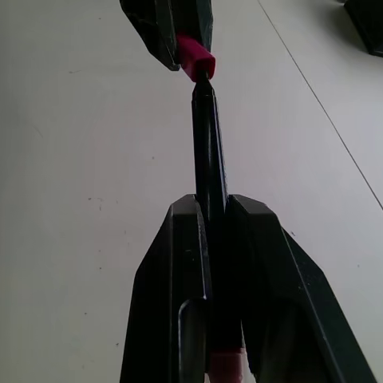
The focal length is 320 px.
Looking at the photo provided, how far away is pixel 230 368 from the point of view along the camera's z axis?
0.07m

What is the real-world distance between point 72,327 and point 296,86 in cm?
33.0

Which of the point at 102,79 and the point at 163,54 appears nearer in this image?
the point at 163,54

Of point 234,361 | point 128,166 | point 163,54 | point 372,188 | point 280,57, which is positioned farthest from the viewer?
point 280,57

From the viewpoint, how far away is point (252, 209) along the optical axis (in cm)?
8.1

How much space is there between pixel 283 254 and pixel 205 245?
0.054ft

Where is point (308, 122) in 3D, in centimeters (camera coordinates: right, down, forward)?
(11.9, -7.1, 33.1)

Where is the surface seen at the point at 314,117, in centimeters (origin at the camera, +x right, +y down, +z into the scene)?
(12.9, -7.8, 34.0)

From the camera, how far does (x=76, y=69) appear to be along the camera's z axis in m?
0.28

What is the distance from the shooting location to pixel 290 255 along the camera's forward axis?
6.6 cm

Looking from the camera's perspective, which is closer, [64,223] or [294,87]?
[64,223]

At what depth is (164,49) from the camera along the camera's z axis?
12.2cm

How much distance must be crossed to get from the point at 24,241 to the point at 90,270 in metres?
0.04

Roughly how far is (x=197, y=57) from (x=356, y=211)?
228mm

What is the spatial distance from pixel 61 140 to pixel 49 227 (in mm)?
72

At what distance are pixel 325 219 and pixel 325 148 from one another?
0.282 ft

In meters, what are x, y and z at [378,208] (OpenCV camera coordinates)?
(0.165, 0.015, 0.290)

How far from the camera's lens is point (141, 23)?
0.12m

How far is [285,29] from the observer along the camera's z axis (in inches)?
17.03

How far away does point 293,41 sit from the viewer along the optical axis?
0.42 metres

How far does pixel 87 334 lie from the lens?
0.16 metres

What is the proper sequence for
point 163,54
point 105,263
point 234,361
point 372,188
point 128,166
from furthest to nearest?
point 372,188, point 128,166, point 105,263, point 163,54, point 234,361

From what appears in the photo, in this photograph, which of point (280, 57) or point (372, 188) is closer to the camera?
point (372, 188)
